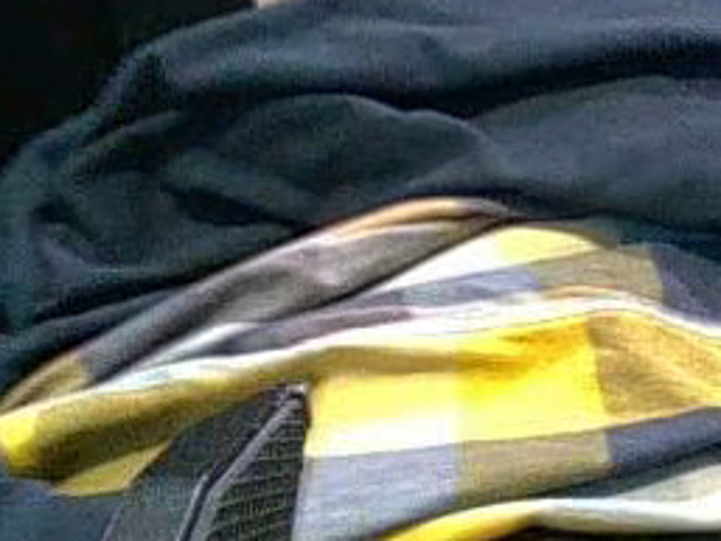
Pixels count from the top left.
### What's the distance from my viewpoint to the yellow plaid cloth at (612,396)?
Somewhere near 25 cm.

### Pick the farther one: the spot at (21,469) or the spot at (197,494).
I'd go with the spot at (21,469).

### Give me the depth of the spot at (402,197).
I'd estimate 32 cm.

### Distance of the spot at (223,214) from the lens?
The spot at (223,214) sits about 36 cm away.

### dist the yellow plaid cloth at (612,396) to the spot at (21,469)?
The distance is about 14 cm.

